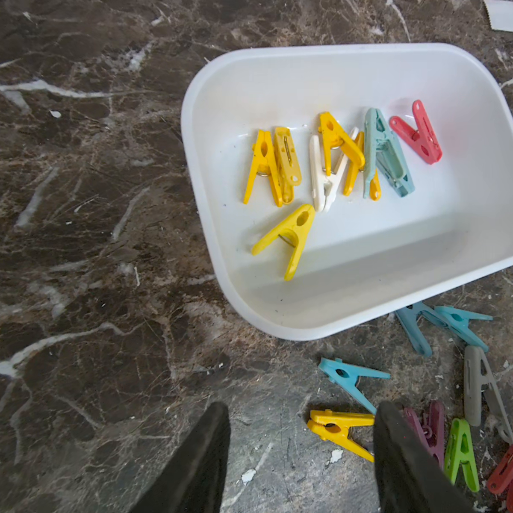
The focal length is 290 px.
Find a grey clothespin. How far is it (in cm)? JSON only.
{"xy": [476, 378], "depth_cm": 23.7}
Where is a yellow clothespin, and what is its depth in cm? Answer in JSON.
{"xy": [331, 424], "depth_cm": 20.8}
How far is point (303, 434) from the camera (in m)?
0.205
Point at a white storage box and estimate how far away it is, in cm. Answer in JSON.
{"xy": [393, 250], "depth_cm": 24.8}
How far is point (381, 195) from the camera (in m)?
0.243
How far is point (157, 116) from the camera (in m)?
0.214
